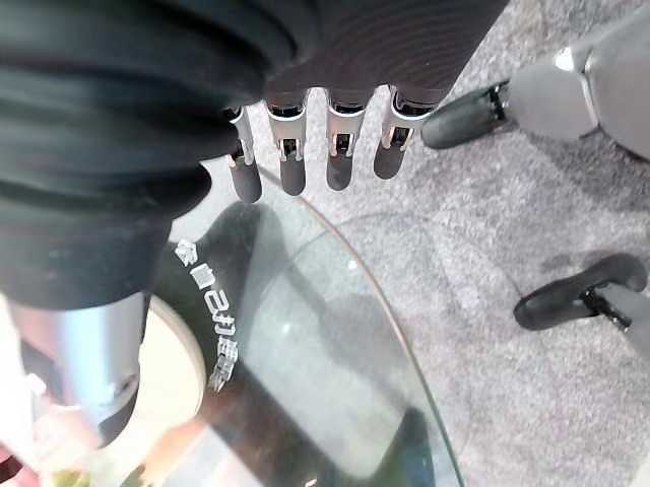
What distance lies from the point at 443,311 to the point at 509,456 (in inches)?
14.11

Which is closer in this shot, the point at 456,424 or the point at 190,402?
the point at 190,402

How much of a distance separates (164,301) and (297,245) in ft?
0.519

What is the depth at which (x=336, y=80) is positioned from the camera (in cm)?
7.5

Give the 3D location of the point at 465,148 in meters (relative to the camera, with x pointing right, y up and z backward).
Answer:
(0.258, 0.185, -0.537)

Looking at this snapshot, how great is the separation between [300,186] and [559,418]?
76.0 cm

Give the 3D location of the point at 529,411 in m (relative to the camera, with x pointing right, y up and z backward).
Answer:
(0.439, -0.302, -0.649)

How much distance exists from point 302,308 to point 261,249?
0.211 ft

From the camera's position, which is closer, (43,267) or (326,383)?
(43,267)

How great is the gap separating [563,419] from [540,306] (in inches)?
10.38

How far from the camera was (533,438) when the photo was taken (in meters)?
0.663

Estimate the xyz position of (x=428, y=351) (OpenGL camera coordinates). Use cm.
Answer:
(24.9, -19.2, -68.2)

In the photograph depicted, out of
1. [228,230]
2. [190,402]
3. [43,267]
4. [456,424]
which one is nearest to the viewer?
[43,267]

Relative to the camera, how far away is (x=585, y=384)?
596 mm

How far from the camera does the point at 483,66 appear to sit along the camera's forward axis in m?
0.494

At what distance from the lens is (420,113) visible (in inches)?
4.62

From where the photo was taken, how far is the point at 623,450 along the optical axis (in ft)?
1.997

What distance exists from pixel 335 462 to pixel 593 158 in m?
0.561

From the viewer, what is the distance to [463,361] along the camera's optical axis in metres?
0.663

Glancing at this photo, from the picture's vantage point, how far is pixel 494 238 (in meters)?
0.568

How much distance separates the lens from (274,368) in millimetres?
321

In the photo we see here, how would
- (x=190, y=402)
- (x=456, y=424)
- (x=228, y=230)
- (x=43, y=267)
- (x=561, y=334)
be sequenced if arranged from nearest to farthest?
(x=43, y=267)
(x=228, y=230)
(x=190, y=402)
(x=561, y=334)
(x=456, y=424)

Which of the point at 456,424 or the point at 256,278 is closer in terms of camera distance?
the point at 256,278
